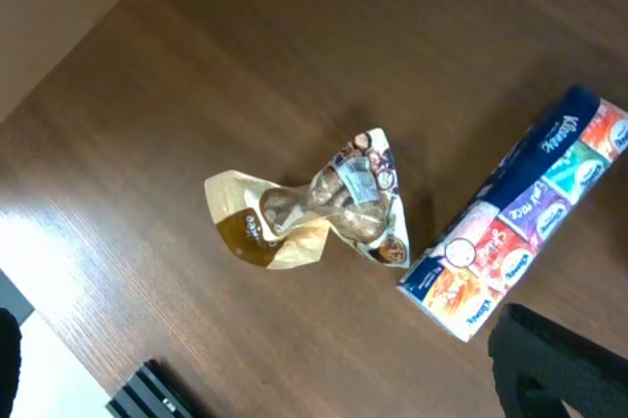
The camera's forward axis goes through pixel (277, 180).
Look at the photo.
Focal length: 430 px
Operator: Provide the 3D position vector of the colourful tissue pack in the camera's frame, axes x right, y down, z forward, in centimetres.
Robot: (16.7, 9.2, 39.2)
